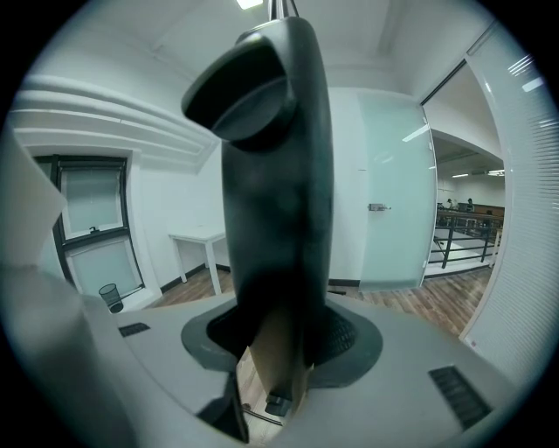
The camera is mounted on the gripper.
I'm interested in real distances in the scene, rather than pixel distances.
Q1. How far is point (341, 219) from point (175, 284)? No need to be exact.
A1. It's about 2.4 m.

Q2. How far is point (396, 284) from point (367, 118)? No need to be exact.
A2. It's about 2.1 m.

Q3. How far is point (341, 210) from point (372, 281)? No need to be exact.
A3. It's about 1.0 m.

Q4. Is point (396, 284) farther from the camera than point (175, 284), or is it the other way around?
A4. Point (175, 284) is farther.

